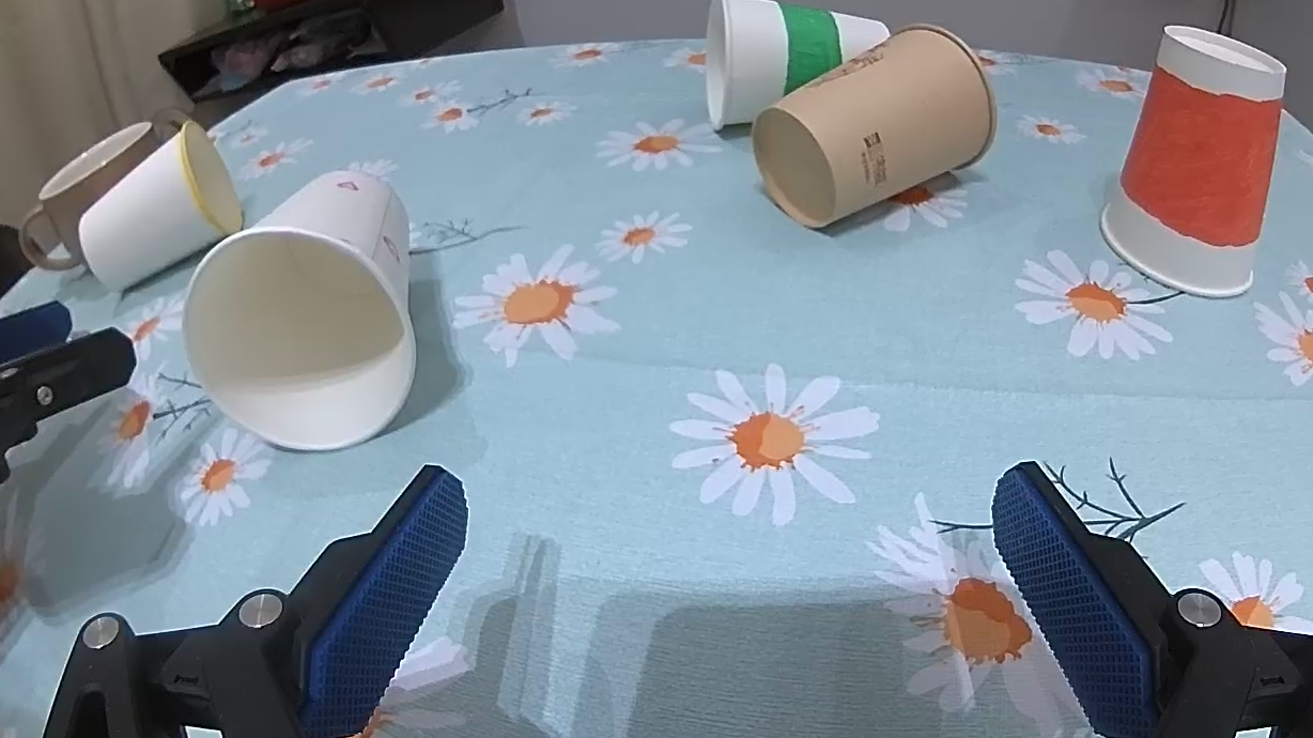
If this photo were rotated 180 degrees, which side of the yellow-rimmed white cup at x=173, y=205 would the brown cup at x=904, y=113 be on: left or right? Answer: left
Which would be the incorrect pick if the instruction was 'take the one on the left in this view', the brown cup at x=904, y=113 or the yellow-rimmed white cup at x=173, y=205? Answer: the brown cup
